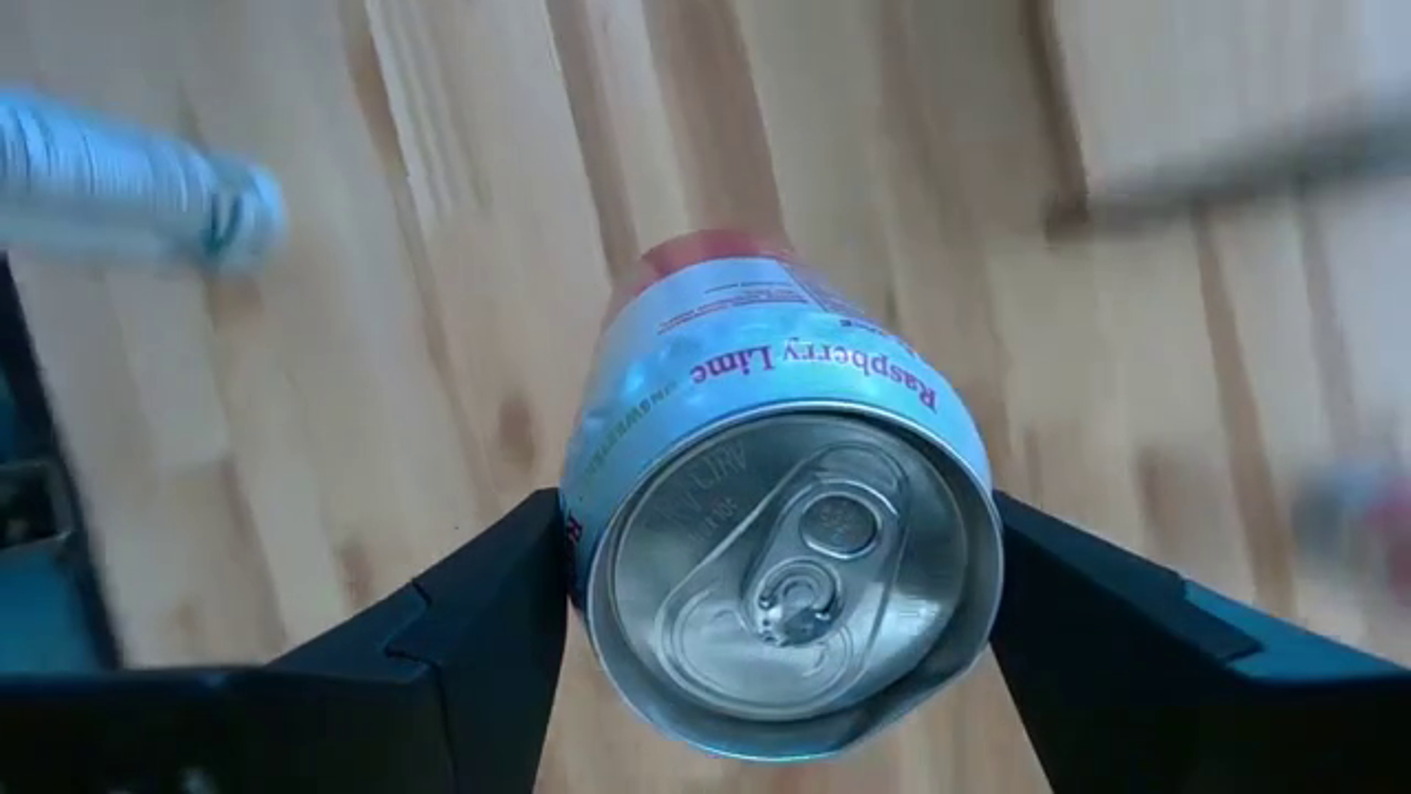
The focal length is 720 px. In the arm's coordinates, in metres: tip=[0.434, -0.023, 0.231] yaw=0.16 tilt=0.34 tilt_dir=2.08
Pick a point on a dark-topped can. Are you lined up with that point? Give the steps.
Dark-topped can: pixel (781, 506)
Where the gripper would land: (789, 521)
Error right in the picture ≈ -0.001 m
Error up in the picture ≈ 0.007 m
Picture right, in the arm's axes = (cos(yaw), sin(yaw)) = (cos(0.16), sin(0.16)) = (0.987, 0.159)
Picture up, in the arm's axes = (-sin(yaw), cos(yaw)) = (-0.159, 0.987)
Move = error right × picture right + error up × picture up = -0.001 × (0.987, 0.159) + 0.007 × (-0.159, 0.987) = (-0.002, 0.007) m
New position = tip + move = (0.434, -0.023) + (-0.002, 0.007) = (0.432, -0.016) m
Length of the move = √((-0.002)² + 0.007²) = 0.007 m
Lined up (within 0.02 m)? 0.007 < 0.02, so yes
